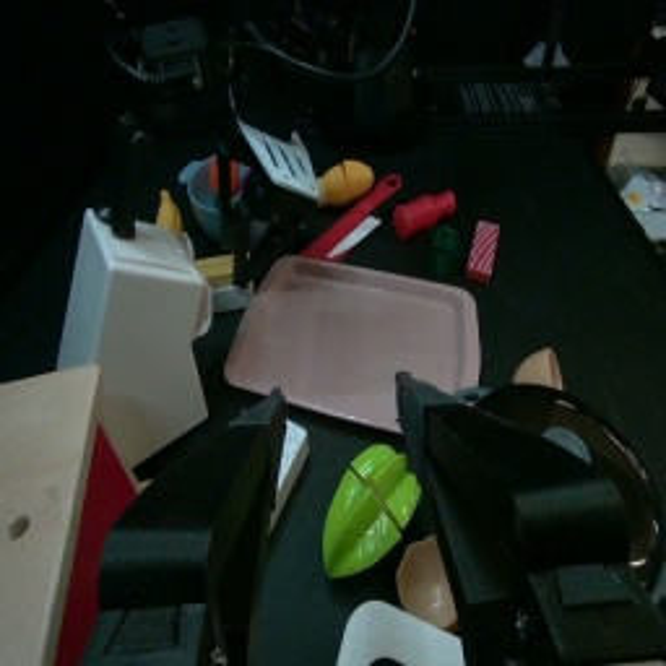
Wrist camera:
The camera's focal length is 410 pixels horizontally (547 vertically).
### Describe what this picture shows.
A dark tabletop seen between two black gripper fingers holds a pink tray surrounded by toy food, kitchen utensils, bowls and a white appliance-like object.

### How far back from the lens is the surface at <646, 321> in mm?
426 millimeters

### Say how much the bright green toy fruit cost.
I can't tell what the green toy fruit cost from a photo.

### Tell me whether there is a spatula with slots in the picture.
Yes, there is a white slotted spatula toward the back of the table.

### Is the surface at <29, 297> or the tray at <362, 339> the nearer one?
the tray at <362, 339>

